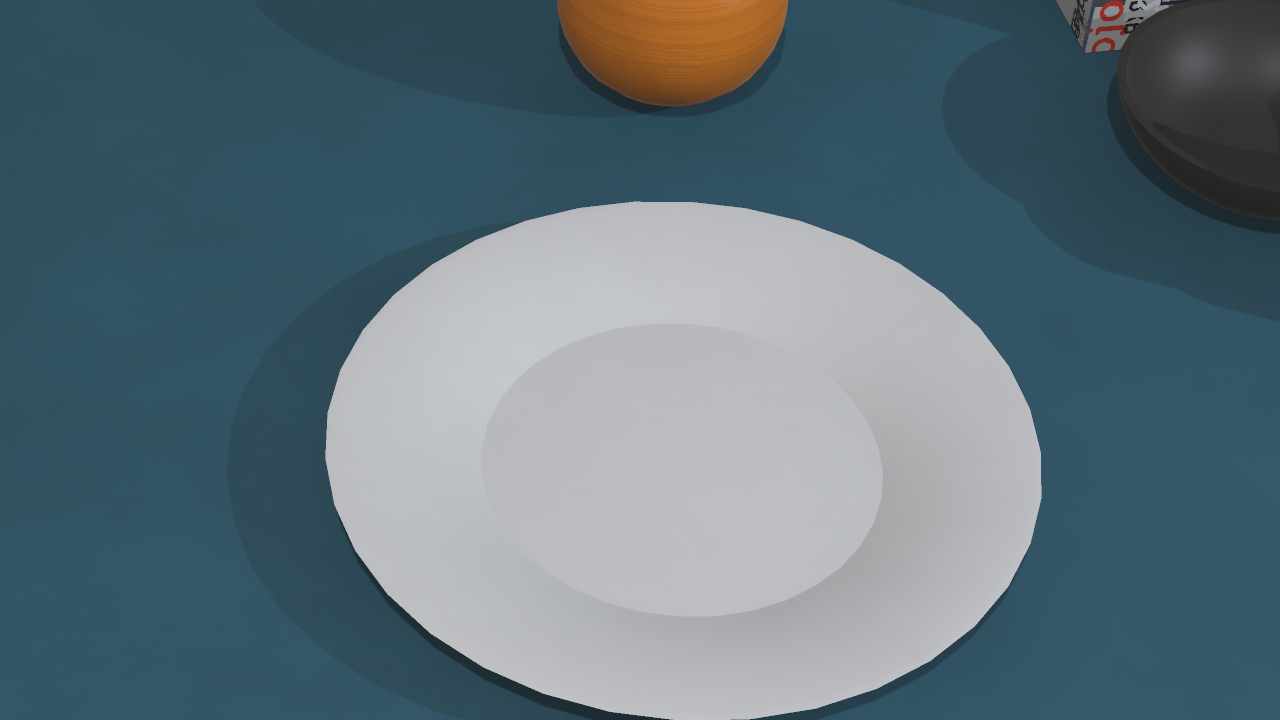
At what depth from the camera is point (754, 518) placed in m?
0.650

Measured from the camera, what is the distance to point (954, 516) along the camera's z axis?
0.644 metres

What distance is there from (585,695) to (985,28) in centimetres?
33.8

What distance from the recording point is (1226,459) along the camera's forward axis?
0.681 m

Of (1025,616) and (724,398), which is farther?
(724,398)

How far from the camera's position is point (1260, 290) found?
2.410 feet

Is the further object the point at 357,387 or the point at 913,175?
the point at 913,175

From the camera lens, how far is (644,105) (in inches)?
30.91

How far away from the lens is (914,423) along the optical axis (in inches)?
26.49

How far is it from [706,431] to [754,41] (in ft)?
0.480

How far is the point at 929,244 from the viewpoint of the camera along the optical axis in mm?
742

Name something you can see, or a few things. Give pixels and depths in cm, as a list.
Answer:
- plate [683,460]: 66.4 cm

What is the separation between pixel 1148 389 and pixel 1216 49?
155mm

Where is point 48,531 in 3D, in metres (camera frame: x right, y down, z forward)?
(-0.160, 0.046, 0.638)

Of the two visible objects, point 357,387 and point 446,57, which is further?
point 446,57

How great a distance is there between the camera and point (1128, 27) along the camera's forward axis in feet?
2.670

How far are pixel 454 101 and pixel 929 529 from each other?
0.237 m

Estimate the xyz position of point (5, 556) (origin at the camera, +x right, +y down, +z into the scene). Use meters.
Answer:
(-0.169, 0.052, 0.631)
